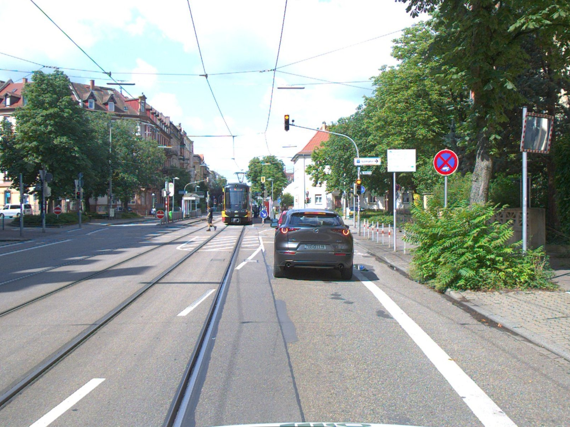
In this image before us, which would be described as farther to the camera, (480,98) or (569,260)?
(569,260)

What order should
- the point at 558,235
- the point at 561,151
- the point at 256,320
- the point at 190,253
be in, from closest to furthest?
the point at 256,320
the point at 561,151
the point at 558,235
the point at 190,253

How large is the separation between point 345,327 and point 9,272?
10225 mm

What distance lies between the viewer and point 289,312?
8565 millimetres

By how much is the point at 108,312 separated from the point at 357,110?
4457cm

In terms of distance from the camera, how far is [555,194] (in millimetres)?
14698

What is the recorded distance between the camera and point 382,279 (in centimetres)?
1327

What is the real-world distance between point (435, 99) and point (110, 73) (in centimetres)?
2467

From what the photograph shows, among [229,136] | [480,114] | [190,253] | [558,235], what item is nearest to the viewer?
[480,114]

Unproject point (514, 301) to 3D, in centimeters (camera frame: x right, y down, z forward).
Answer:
(399, 147, 995)

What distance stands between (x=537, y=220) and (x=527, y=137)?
274 inches

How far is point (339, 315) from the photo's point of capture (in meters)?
8.47

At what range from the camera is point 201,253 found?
1942 cm

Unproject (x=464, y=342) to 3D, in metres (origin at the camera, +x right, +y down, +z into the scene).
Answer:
(2.18, 1.49, 6.96)

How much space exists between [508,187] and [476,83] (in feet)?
39.2

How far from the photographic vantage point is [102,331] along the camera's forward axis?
722 centimetres

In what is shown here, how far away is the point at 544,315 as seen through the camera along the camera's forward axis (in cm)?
865

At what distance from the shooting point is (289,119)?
1270 inches

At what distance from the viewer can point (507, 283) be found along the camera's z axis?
11.0 meters

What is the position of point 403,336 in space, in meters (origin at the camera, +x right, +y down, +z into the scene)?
(1.47, 1.46, 7.16)

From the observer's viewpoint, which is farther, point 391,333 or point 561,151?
point 561,151

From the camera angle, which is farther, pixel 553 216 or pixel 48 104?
pixel 48 104

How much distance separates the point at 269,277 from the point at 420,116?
27.2m
